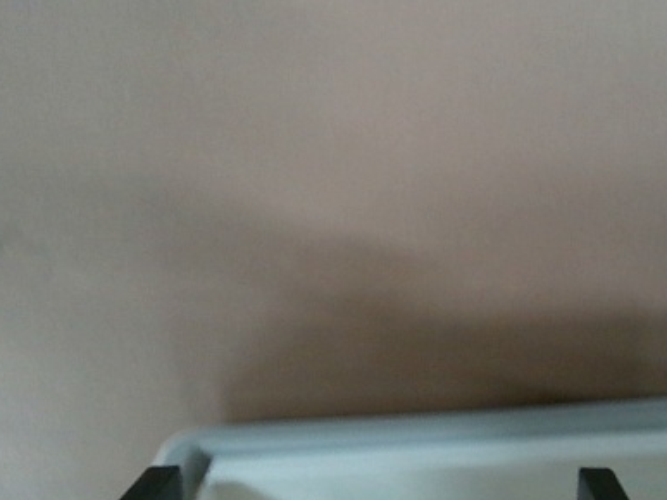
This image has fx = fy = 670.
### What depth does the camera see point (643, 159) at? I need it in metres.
0.235

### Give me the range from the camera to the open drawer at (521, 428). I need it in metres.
0.270

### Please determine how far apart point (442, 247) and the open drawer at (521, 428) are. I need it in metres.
0.084

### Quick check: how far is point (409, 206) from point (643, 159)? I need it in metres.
0.089

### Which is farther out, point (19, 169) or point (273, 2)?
point (19, 169)

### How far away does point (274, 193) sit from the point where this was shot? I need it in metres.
0.260

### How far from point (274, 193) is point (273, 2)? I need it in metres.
0.069

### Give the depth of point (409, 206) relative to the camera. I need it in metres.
0.255

